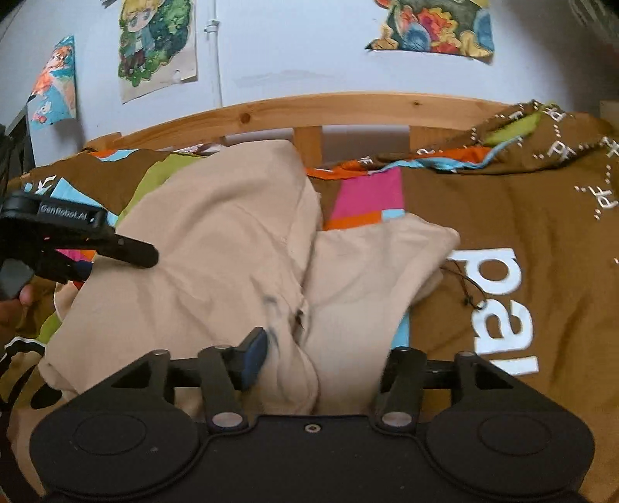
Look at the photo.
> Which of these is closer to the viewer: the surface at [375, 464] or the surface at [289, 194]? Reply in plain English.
In the comparison between the surface at [375, 464] and the surface at [289, 194], the closer to the camera is the surface at [375, 464].
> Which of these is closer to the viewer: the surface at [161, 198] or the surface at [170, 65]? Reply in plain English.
In the comparison between the surface at [161, 198] and the surface at [170, 65], the closer to the camera is the surface at [161, 198].
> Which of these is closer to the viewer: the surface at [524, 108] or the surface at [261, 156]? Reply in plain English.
In the comparison between the surface at [524, 108] and the surface at [261, 156], the closer to the camera is the surface at [261, 156].
